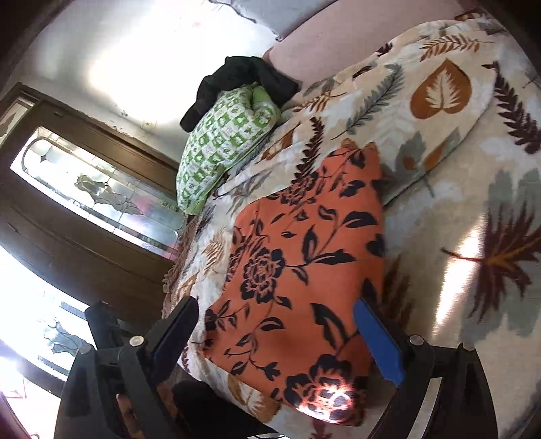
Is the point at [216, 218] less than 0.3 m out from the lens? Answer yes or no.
no

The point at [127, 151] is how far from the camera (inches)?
The camera is 38.3 in from the point at [127, 151].

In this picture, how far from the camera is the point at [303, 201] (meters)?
Close to 0.253 m.

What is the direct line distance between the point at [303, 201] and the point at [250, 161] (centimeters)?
Roughly 39.6 cm in a straight line.

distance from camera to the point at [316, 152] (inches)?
The point at [316, 152] sits about 14.2 in away.

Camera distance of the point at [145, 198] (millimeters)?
Estimated at 1045 mm.

